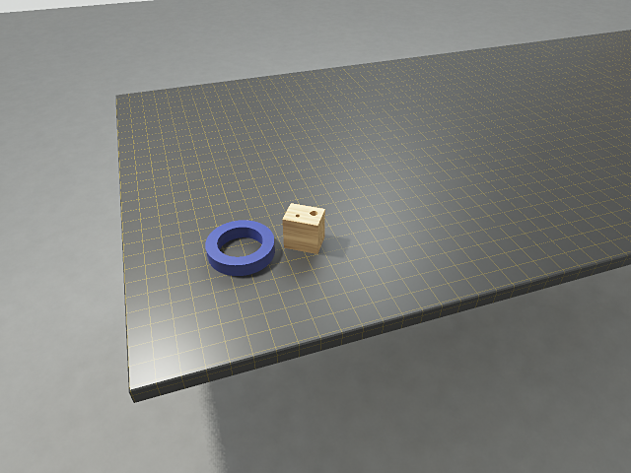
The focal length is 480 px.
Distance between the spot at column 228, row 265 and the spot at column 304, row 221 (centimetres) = 14.0
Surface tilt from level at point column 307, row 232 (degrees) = 90
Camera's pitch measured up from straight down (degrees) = 49
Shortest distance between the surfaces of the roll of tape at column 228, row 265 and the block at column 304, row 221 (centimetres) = 1.5
